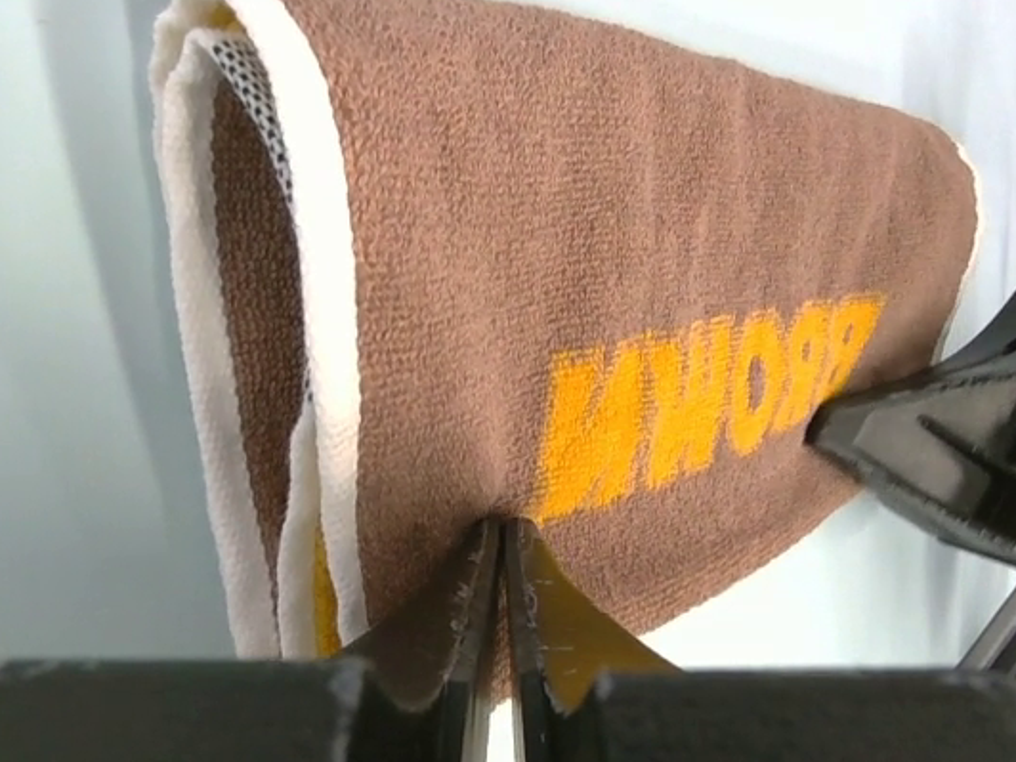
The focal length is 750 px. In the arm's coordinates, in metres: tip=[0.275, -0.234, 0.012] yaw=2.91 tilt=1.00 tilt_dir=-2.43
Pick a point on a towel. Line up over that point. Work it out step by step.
Towel: pixel (543, 264)
Where the gripper would land: (475, 524)
Offset right in the image ~ 0.004 m
Offset up in the image ~ 0.050 m
Image right, in the arm's axes = (cos(yaw), sin(yaw)) = (cos(2.91), sin(2.91)) = (-0.973, 0.230)
Image up, in the arm's axes = (-sin(yaw), cos(yaw)) = (-0.230, -0.973)
Move = offset right * image right + offset up * image up = 0.004 * (-0.973, 0.230) + 0.050 * (-0.230, -0.973) = (-0.015, -0.048) m
Target = tip + move = (0.275, -0.234) + (-0.015, -0.048) = (0.260, -0.282) m
Length of the move = sqrt((-0.015)**2 + (-0.048)**2) = 0.050 m
Lined up before the move (within 0.02 m)? 0.050 >= 0.02, so no
